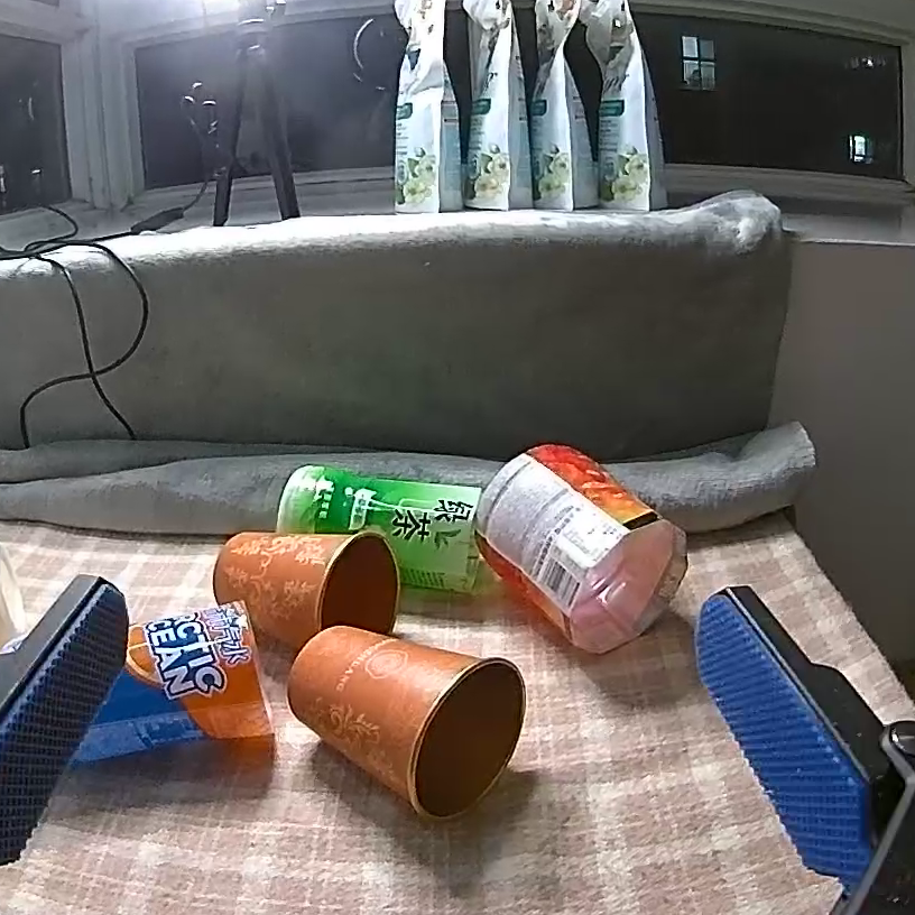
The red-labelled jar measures 7.6 cm across.
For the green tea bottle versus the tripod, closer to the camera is the green tea bottle.
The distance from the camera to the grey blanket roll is 46.0 cm.
